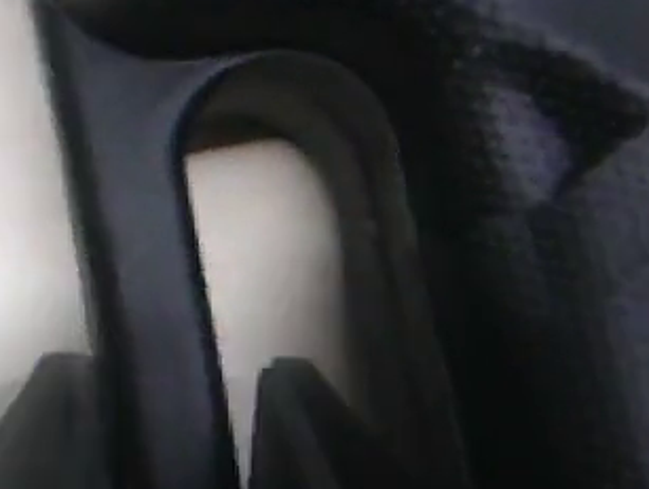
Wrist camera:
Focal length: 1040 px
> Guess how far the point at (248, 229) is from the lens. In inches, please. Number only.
5.9
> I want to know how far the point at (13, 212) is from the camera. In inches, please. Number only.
5.7
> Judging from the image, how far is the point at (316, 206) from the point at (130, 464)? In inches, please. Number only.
2.1
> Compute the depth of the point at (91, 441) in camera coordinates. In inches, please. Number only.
3.6
